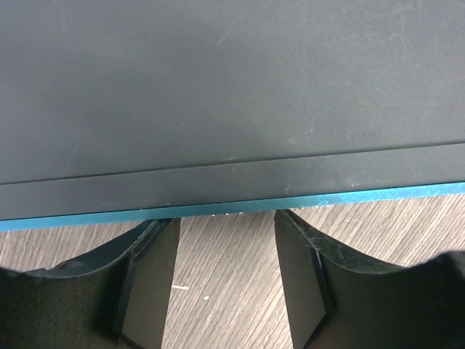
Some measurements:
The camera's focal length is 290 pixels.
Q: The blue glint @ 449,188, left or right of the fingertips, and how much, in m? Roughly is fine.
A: For the blue glint @ 449,188: 0.09 m right.
